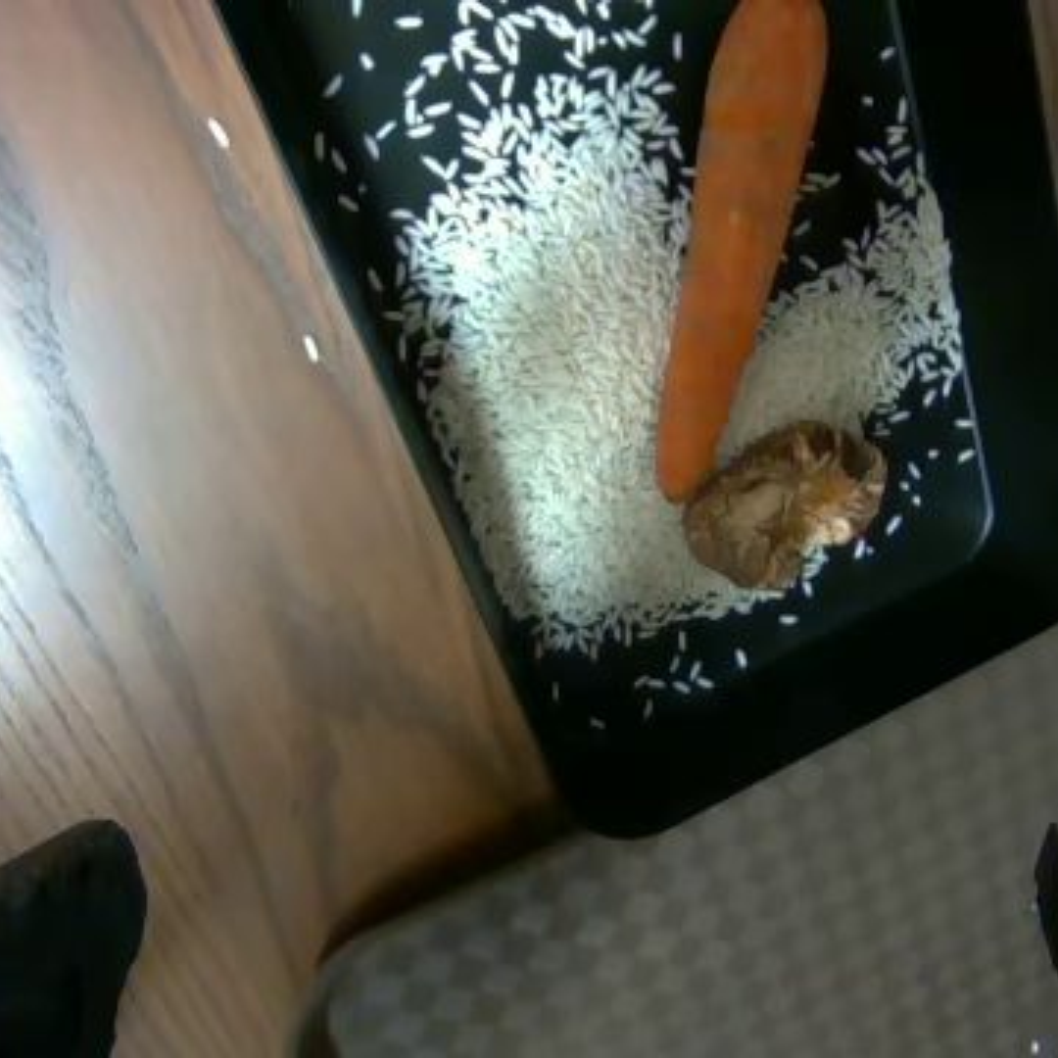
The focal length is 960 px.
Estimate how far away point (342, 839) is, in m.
0.29
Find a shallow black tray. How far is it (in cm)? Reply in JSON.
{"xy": [962, 592], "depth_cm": 32.7}
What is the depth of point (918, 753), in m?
0.35
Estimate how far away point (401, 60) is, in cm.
23.1
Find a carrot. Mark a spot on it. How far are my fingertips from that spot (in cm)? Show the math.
Where the fingertips would meet: at (586, 870), depth: about 9.5 cm
Carrot: at (774, 48), depth: about 23.4 cm
Forward = object depth - fingertip depth = 23.4 - 9.5 = 13.9 cm
Right of the fingertips: about 4.5 cm
Down from the fingertips: about -15.3 cm
Distance = sqrt(forward^2 + right^2 + down^2) = sqrt(13.9^2 + 4.5^2 + (-15.3)^2) = 21.2 cm
